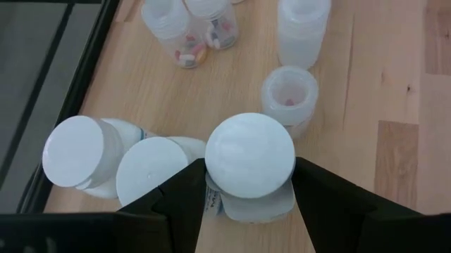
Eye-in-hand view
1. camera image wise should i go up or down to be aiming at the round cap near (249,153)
Up.
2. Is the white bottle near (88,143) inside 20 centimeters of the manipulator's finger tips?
Yes.
